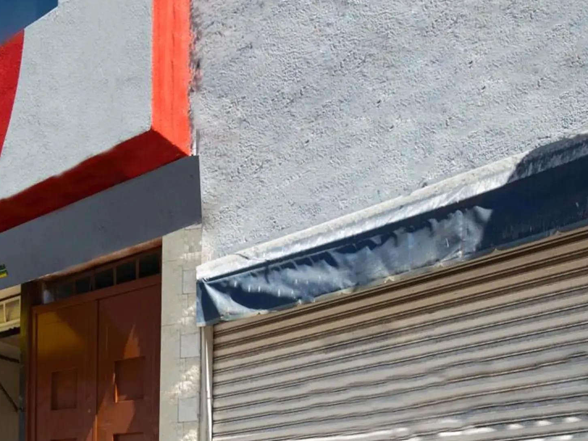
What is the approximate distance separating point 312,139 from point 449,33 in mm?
1116

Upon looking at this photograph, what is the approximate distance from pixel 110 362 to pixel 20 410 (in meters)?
1.29

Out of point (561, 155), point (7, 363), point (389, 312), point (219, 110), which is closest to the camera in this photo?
point (561, 155)

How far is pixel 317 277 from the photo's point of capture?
20.0 feet

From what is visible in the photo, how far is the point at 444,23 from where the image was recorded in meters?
5.83

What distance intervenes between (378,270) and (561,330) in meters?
1.00

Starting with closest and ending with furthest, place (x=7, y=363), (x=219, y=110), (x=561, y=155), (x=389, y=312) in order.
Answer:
(x=561, y=155) → (x=389, y=312) → (x=219, y=110) → (x=7, y=363)

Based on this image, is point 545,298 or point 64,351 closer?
point 545,298

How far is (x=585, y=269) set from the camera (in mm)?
5154

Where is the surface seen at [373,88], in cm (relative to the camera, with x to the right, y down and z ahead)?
(44, -73, 617)

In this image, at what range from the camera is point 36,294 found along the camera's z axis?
8796 mm

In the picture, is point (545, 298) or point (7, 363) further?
point (7, 363)

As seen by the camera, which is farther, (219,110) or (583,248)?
(219,110)

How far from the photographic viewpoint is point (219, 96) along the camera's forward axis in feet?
23.7

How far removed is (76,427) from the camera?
8.24m

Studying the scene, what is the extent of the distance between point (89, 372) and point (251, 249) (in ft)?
7.02

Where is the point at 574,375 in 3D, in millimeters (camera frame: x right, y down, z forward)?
(1252, 694, 5106)

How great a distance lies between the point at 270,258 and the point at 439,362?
122cm

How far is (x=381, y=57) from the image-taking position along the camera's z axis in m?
6.15

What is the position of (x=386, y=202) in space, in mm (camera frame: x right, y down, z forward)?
(489, -99, 5984)

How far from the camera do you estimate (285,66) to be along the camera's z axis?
6769 mm

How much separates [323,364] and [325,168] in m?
1.12

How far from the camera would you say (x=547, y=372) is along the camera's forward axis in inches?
205
